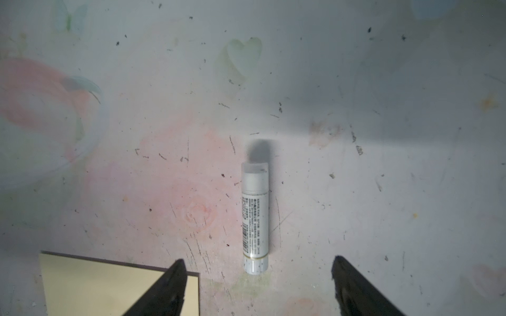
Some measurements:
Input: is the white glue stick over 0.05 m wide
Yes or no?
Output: No
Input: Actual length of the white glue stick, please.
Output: 0.097 m
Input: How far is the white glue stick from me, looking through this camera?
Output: 0.156 m
